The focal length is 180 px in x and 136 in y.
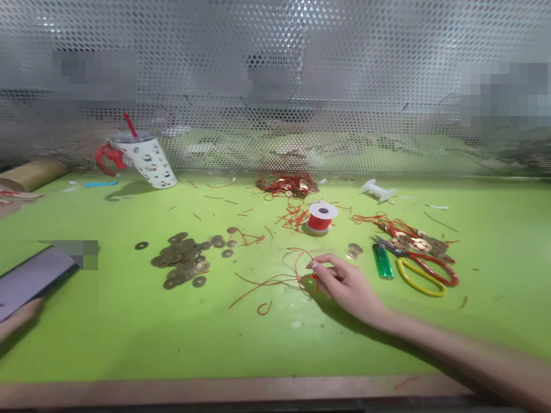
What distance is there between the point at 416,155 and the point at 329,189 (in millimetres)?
611

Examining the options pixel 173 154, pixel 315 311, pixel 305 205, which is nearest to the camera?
pixel 315 311

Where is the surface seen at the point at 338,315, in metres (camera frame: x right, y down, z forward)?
(0.095, 0.218, 0.269)

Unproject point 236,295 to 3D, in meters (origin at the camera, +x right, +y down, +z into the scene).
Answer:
(-0.063, 0.191, 0.294)

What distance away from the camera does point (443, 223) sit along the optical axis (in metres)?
0.443

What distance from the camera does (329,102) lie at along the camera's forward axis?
0.863 meters

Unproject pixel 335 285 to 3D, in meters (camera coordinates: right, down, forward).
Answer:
(0.085, 0.147, 0.250)

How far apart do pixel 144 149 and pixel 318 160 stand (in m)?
0.563

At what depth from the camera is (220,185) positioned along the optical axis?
56.8 centimetres

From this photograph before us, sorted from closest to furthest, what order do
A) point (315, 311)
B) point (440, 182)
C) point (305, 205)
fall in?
point (315, 311), point (305, 205), point (440, 182)

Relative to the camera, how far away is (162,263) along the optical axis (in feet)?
1.121

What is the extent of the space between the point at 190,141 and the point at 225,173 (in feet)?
0.934

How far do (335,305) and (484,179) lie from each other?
0.800 metres

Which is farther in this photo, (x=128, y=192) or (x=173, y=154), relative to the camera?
(x=173, y=154)

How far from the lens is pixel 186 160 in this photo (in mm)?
679

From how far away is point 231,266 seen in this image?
0.339 m

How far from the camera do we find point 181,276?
1.061 feet

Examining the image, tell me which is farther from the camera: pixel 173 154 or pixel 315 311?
pixel 173 154

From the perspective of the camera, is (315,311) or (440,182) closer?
(315,311)

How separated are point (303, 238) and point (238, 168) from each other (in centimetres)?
41.5

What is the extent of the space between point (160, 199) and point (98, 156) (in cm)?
17.4

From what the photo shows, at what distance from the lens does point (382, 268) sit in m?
0.332

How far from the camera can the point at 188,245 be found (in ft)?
1.238
